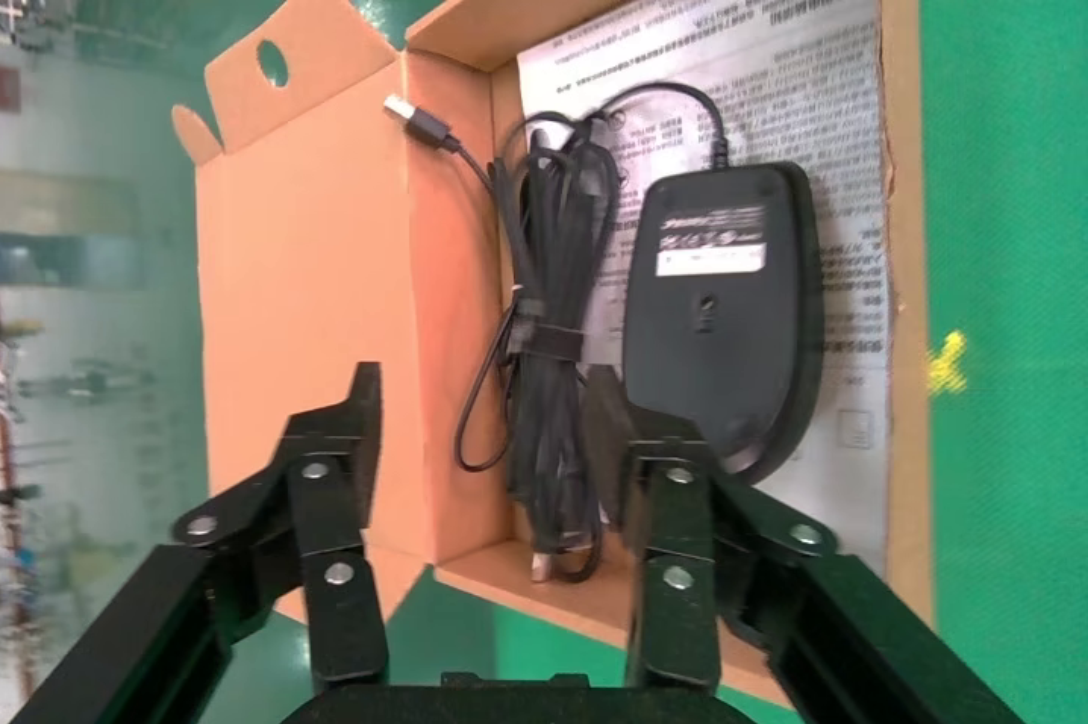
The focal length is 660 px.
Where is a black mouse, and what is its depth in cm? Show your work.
Location: (720, 311)
Endpoints: (625, 316), (821, 324)
Size in pixels = √((821 − 625)² + (324 − 316)²) = 196 px
Physical size ≈ 5.6 cm
Depth = focal length × physical size ÷ size in pixels = 660 × 5.6 ÷ 196 = 18.9 cm
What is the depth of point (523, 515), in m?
0.29
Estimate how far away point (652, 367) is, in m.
0.20
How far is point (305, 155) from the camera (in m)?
0.31
